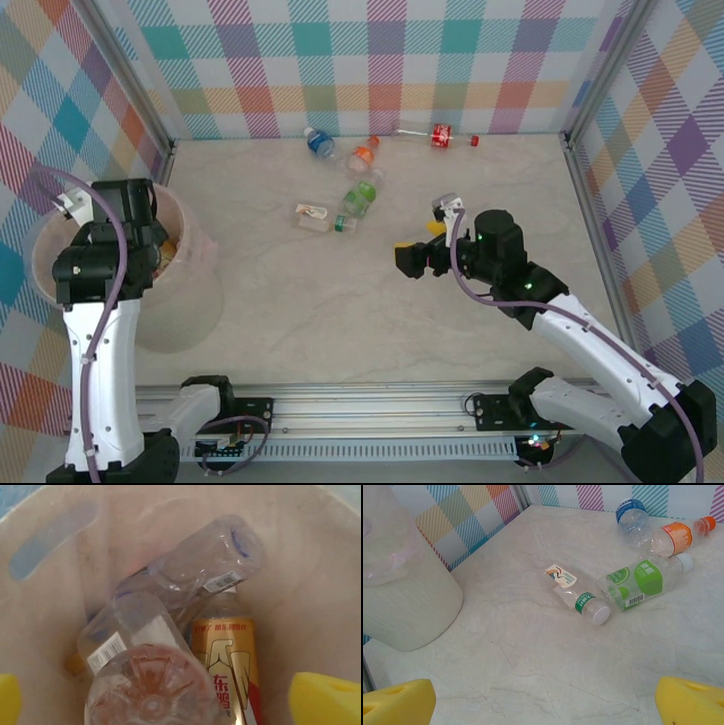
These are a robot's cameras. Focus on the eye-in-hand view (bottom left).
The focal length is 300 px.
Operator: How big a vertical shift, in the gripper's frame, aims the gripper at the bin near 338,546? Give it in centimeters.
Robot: up 0.7
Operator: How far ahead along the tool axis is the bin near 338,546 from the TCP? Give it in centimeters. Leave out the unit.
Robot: 11.2
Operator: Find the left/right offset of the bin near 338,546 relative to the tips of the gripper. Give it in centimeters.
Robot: right 12.0
